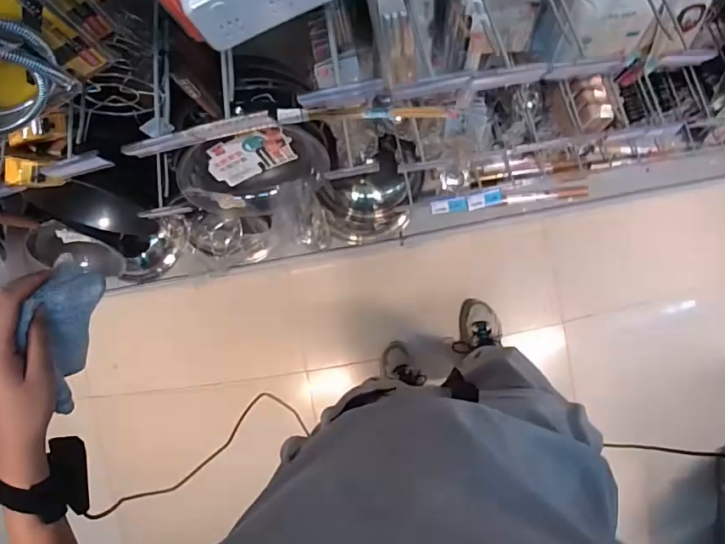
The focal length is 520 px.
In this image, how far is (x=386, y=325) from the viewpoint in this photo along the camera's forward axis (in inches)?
65.11

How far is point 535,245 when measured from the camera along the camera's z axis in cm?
158.9

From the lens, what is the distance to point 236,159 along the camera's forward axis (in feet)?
3.104

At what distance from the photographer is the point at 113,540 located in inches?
73.05

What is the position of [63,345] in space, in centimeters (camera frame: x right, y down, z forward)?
(-26.1, 6.6, 40.0)

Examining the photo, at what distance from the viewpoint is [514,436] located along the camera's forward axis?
454mm

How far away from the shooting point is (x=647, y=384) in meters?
1.668

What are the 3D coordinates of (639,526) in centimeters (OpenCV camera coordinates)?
(103.7, 97.5, 160.4)

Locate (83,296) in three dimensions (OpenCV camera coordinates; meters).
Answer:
(-0.242, 0.023, 0.408)

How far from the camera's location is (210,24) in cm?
34.7

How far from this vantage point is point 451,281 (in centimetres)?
160.4

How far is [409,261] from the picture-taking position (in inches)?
63.84
